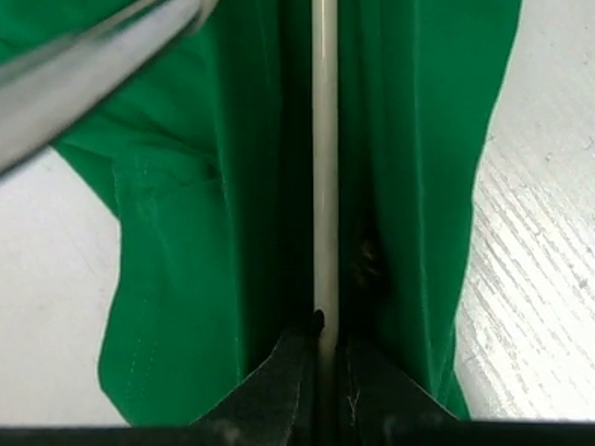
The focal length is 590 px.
Can you tell how far the surface at (243,204) is from the camera?
=> The surface at (243,204) appears at a camera distance of 5.5 inches.
Estimate the distance from the camera to the surface at (27,225).
=> Seen from the camera, the surface at (27,225) lies at a depth of 8.7 inches.
Estimate depth: the surface at (157,76).
=> The distance between the lens and the surface at (157,76) is 7.7 inches.
Estimate depth: the surface at (467,258).
=> Seen from the camera, the surface at (467,258) lies at a depth of 7.2 inches.
Estimate the camera's range to the surface at (127,169).
=> The surface at (127,169) lies at roughly 7.9 inches from the camera.
How far from the camera would you say the surface at (559,26) is?
=> The camera depth at the surface at (559,26) is 7.2 inches.
Taking depth into account, what's the distance between the surface at (127,169) and the surface at (39,314)?
=> Between the surface at (127,169) and the surface at (39,314), the distance is 2.6 inches.
What's the depth of the surface at (39,314) in this frame?
=> In this image, the depth of the surface at (39,314) is roughly 8.6 inches.
